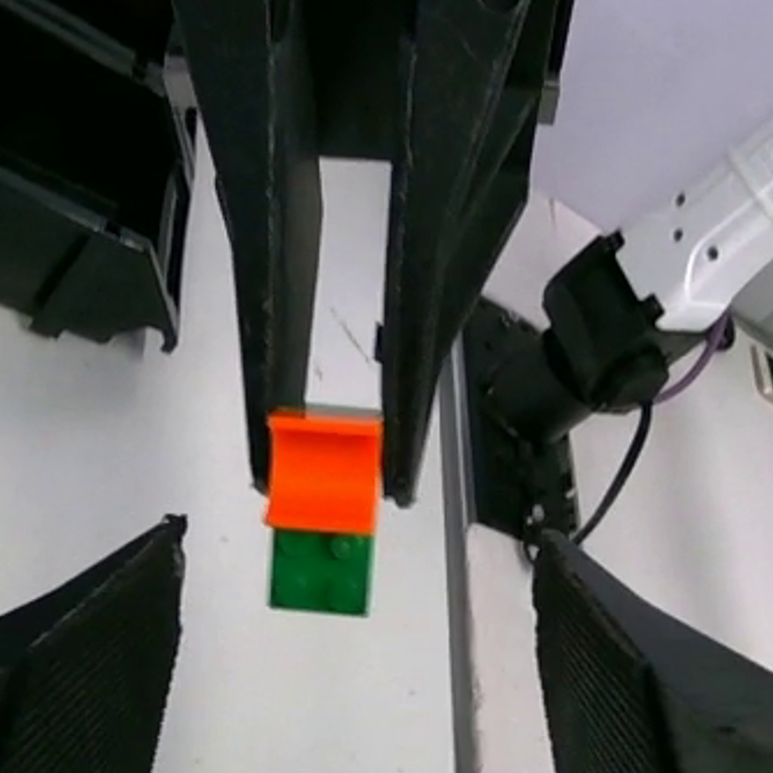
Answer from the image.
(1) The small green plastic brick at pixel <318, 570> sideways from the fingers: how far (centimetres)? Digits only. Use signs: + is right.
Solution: -0.5
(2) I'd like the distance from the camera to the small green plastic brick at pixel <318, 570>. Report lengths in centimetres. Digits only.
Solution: 13.9
